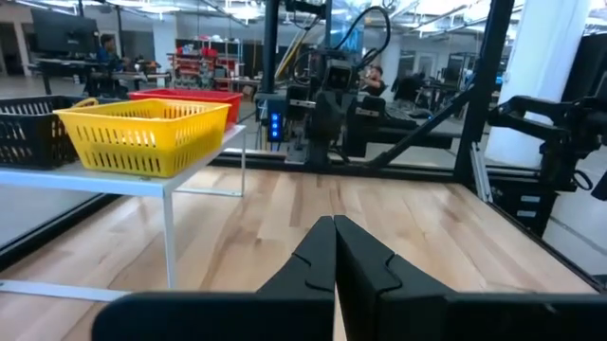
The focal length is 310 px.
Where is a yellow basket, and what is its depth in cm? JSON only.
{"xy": [146, 136], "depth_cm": 27.1}
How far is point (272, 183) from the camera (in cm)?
68.5
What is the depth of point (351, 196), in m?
0.64
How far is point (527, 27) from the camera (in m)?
2.47
